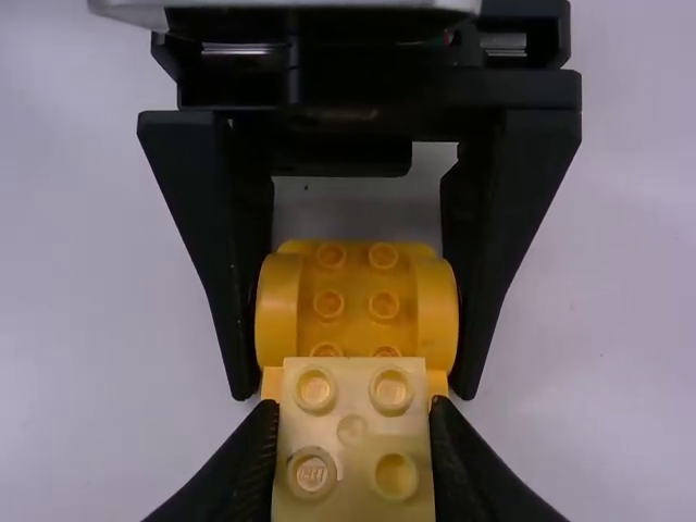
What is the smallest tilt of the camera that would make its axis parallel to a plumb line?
About 28°.
